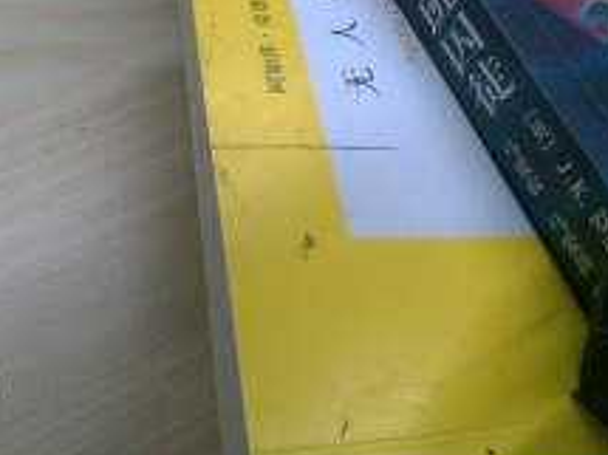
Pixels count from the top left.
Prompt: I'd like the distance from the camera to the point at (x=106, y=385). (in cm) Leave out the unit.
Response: 12.6

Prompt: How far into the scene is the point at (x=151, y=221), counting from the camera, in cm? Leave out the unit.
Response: 14.9

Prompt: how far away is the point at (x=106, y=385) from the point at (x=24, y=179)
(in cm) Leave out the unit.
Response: 5.5

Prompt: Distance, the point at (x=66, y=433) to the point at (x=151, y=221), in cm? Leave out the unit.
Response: 5.4

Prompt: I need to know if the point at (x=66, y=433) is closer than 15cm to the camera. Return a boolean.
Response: True

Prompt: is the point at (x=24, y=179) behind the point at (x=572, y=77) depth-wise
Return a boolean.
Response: True

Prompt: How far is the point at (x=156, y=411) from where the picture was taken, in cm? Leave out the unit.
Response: 12.7

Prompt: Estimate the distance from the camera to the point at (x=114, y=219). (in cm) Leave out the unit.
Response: 14.6

